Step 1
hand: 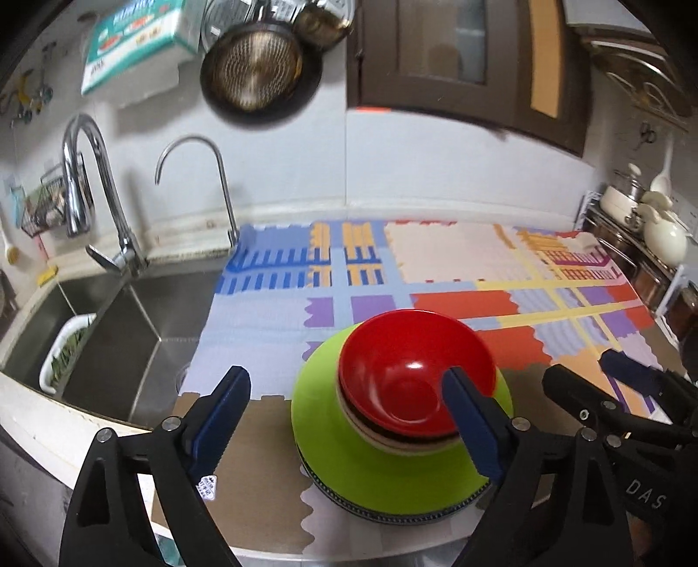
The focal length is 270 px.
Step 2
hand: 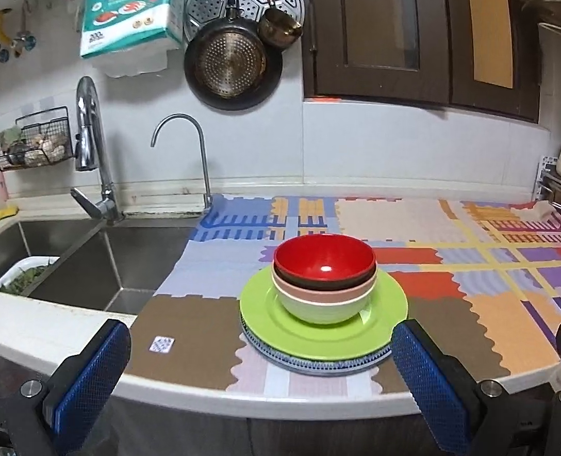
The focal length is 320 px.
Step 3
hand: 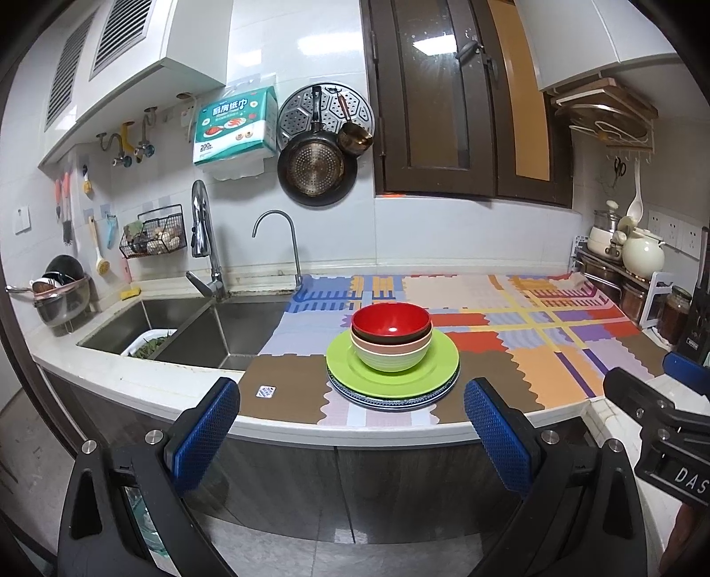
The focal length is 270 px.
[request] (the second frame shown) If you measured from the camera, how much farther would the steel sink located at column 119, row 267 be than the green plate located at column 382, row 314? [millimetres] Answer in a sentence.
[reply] The depth gap between the green plate located at column 382, row 314 and the farther steel sink located at column 119, row 267 is 388mm.
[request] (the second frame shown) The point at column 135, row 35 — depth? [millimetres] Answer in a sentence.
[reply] The estimated depth of the point at column 135, row 35 from the camera is 514mm.
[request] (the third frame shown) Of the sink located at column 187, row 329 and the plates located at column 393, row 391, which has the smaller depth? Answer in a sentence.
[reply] Of the sink located at column 187, row 329 and the plates located at column 393, row 391, the shallower in depth is the plates.
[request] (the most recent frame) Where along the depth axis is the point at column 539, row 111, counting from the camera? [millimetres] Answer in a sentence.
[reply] The point at column 539, row 111 has a depth from the camera of 602mm.
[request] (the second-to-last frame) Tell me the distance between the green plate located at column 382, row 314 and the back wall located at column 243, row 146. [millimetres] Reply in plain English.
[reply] Straight-line distance, the green plate located at column 382, row 314 to the back wall located at column 243, row 146: 525mm.
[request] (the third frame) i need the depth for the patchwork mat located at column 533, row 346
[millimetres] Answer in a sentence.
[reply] In camera coordinates, the patchwork mat located at column 533, row 346 has a depth of 443mm.
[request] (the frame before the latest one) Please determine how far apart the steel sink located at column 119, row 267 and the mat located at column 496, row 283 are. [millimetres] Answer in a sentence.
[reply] The vector from the steel sink located at column 119, row 267 to the mat located at column 496, row 283 has a length of 852mm.
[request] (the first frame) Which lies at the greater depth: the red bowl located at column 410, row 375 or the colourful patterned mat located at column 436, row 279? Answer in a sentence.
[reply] Of the red bowl located at column 410, row 375 and the colourful patterned mat located at column 436, row 279, the more remote from the camera is the colourful patterned mat.
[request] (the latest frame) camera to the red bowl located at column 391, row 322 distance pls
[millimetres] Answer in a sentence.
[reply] From the lens, the red bowl located at column 391, row 322 is about 440mm away.
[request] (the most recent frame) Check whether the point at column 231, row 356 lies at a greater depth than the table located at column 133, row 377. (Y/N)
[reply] Y
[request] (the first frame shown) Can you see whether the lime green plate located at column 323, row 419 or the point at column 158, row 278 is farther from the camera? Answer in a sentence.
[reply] Of the lime green plate located at column 323, row 419 and the point at column 158, row 278, the more distant from the viewpoint is the point at column 158, row 278.
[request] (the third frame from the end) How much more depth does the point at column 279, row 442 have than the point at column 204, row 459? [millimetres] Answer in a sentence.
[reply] Relative to the point at column 204, row 459, the point at column 279, row 442 is further back by 159mm.
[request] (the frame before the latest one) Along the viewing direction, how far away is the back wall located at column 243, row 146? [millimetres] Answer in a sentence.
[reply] The distance from the camera to the back wall located at column 243, row 146 is 742mm.
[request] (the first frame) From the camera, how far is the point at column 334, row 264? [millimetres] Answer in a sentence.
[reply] Along the camera's viewing axis, the point at column 334, row 264 is 443mm out.
